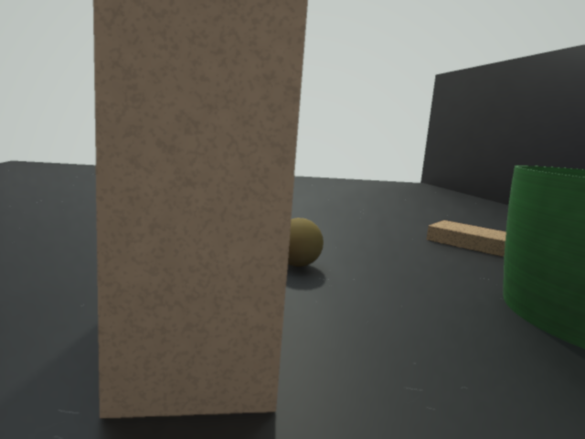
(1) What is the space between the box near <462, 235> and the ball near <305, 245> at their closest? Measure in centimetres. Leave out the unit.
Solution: 18.8
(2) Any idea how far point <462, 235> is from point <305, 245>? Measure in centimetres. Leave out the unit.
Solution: 22.7
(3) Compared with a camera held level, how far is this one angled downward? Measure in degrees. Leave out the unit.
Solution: 12
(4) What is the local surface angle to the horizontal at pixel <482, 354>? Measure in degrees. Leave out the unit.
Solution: 0
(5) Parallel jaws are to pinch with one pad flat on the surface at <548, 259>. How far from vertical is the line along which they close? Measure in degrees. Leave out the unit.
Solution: 85
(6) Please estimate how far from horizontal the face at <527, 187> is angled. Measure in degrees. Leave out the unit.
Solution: 89
